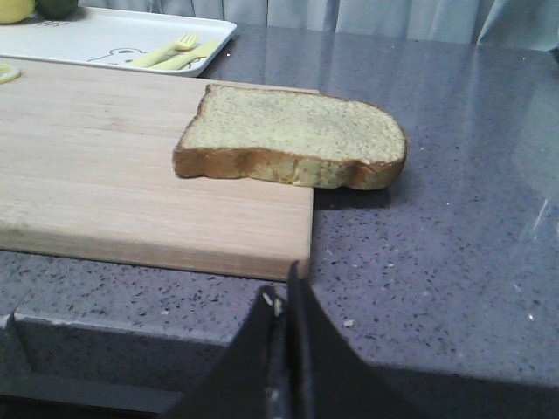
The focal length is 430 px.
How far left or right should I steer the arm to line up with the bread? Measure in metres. 0.010 metres right
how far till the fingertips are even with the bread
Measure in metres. Around 0.167 metres
